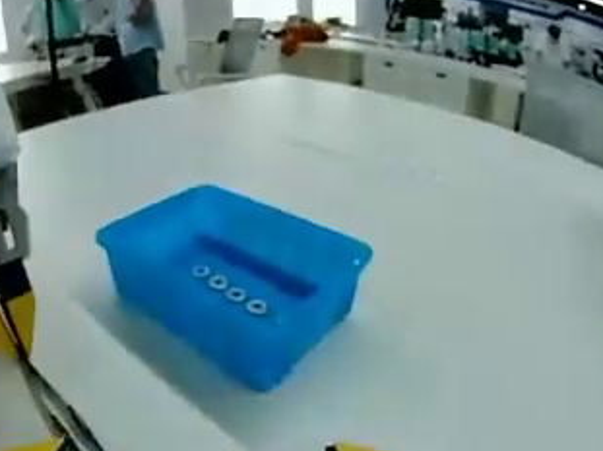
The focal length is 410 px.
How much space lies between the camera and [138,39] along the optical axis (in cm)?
201.0

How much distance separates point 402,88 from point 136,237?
2569mm

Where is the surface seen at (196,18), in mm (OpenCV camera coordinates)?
(-890, -2011, 3483)

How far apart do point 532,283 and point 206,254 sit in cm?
31.9

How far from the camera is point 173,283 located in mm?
236

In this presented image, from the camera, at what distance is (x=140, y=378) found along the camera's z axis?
22.4 cm

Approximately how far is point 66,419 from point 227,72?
89.15 inches

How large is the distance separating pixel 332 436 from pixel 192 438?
0.256 ft

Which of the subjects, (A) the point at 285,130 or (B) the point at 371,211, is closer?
(B) the point at 371,211

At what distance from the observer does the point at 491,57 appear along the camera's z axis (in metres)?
4.427

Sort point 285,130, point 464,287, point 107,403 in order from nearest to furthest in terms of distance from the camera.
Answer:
1. point 107,403
2. point 464,287
3. point 285,130

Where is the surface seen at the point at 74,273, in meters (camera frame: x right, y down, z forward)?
(-0.190, 0.041, 0.306)

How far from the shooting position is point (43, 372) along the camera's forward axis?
212 mm

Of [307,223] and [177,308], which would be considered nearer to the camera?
[177,308]

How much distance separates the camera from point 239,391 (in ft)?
0.747

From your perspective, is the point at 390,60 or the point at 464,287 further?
the point at 390,60

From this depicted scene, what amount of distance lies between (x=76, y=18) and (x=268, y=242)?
1958 mm

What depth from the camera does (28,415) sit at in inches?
7.13

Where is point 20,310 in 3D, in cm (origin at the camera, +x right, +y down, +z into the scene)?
(-17.2, 5.3, 20.6)

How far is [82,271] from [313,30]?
10.244ft

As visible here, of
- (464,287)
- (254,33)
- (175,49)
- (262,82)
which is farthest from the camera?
(175,49)

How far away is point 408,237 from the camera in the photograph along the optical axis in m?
0.412

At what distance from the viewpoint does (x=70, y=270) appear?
0.309 m
